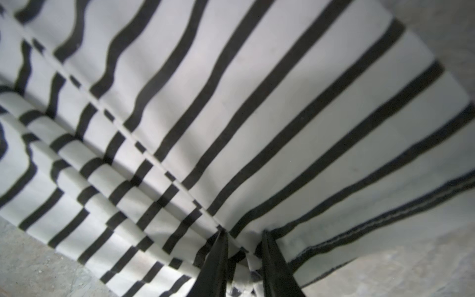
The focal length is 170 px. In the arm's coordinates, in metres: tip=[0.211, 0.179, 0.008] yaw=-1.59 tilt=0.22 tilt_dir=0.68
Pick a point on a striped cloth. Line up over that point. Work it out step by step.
Striped cloth: at (190, 119)
Going straight down, the gripper lands at: (241, 241)
Offset right in the image ≈ -0.023 m
Offset up in the image ≈ 0.064 m
Image right, in the arm's axes = (cos(yaw), sin(yaw)) = (cos(-1.59), sin(-1.59)) = (-0.019, -1.000)
Image up, in the arm's axes = (-sin(yaw), cos(yaw)) = (1.000, -0.019)
Move = offset right · image right + offset up · image up = -0.023 · (-0.019, -1.000) + 0.064 · (1.000, -0.019) = (0.064, 0.022) m
Goal = tip + move = (0.211, 0.179) + (0.064, 0.022) = (0.275, 0.201) m
Length of the move = √(0.064² + 0.022²) = 0.068 m
Lined up before the move (within 0.02 m)? 0.068 ≥ 0.02, so no
